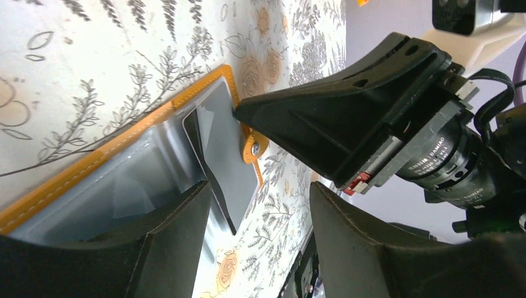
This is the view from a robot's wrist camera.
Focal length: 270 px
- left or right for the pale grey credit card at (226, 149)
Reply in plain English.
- In the photo, the pale grey credit card at (226, 149) is found to the left of the gripper.
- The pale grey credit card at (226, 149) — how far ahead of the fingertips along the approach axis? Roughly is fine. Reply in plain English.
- Depth-wise, along the approach, the pale grey credit card at (226, 149) lies in front of the fingers by 3 cm.
